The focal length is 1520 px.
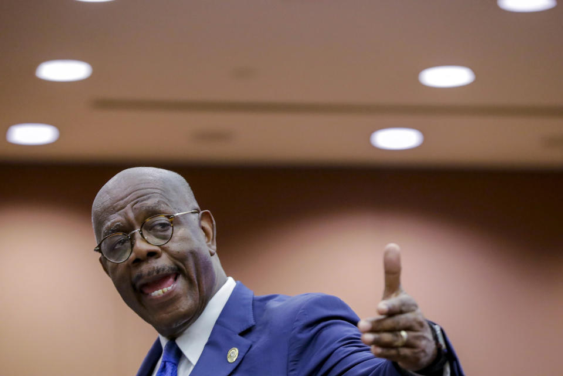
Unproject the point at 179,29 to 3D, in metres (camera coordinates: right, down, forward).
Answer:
(-0.49, -0.76, 7.28)

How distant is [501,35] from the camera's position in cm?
755

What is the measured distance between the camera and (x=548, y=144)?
10.9 metres

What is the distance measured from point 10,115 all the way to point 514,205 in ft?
14.3

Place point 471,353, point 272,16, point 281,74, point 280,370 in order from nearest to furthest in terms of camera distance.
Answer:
point 280,370, point 272,16, point 281,74, point 471,353

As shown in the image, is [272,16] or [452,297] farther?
[452,297]

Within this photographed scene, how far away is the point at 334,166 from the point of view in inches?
465

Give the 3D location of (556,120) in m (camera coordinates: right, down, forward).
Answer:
(1.81, -0.44, 10.00)

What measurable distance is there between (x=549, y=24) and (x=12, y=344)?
507cm

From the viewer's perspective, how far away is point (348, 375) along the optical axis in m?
2.89

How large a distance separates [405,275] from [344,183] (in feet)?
2.85

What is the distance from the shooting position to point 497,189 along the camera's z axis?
11992mm

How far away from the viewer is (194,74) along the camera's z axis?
8375 mm

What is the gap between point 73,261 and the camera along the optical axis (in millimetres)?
11187

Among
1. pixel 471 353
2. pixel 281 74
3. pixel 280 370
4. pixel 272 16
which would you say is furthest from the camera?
pixel 471 353

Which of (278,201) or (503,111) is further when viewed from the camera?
(278,201)

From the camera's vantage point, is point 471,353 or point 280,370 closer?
point 280,370

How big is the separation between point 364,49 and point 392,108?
182 cm

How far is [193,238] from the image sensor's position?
370cm

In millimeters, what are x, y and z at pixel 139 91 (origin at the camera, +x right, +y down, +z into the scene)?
(-832, -561, 8883)

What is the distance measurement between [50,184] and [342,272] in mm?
2294

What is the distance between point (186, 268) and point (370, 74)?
4.95m

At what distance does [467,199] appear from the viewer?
11.9 metres
